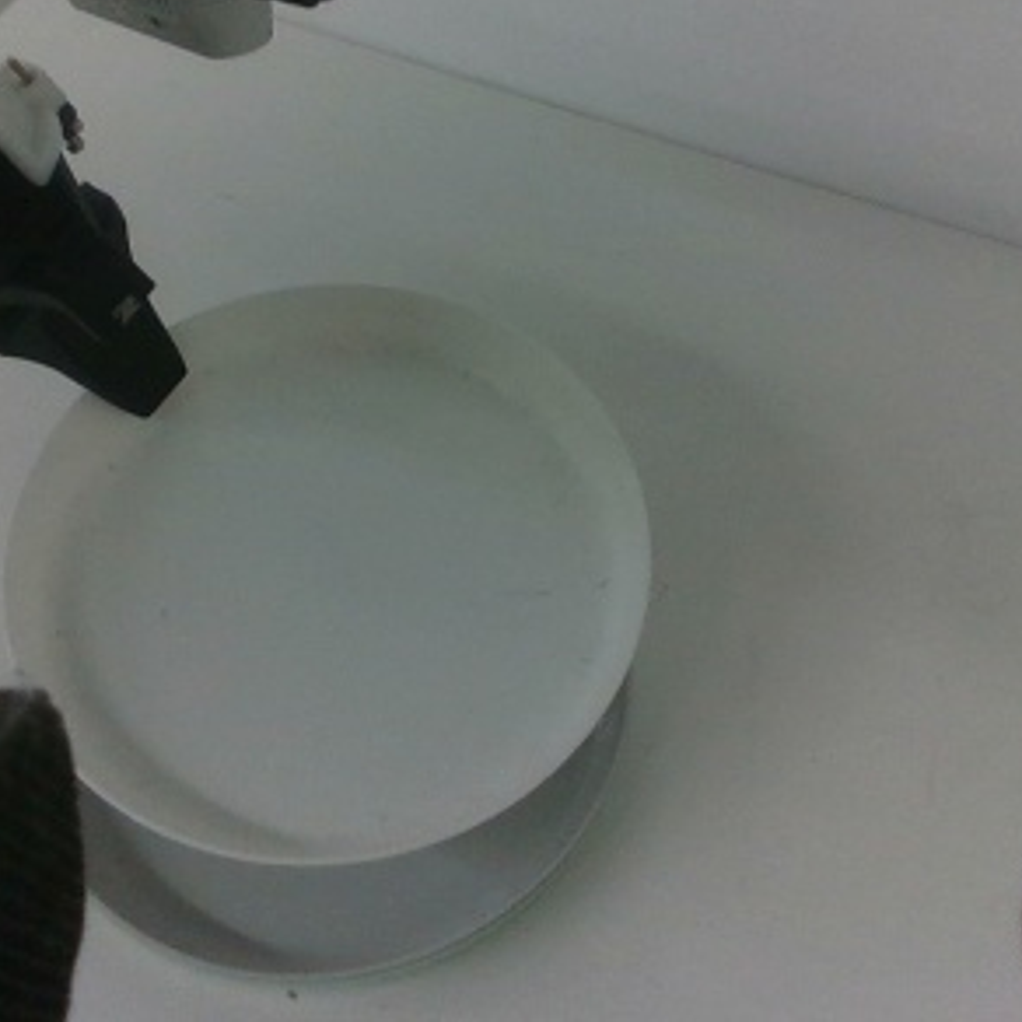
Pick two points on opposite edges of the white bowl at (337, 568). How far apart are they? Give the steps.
Actual span: about 21.6 cm
Edge pixels: (238, 299), (451, 948)
Span in the image = sqrt((451 - 238)^2 + (948 - 299)^2) = 683 px
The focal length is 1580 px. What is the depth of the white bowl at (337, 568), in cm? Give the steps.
Distance from the camera = focal length * actual span / span in the image = 1580 * 21.6 / 683 = 50.0 cm
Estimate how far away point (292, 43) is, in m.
0.748
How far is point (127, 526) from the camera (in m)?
0.522
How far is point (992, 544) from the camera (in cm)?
55.1
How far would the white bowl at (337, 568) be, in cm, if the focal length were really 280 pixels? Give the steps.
Distance from the camera = focal length * actual span / span in the image = 280 * 21.6 / 683 = 8.9 cm
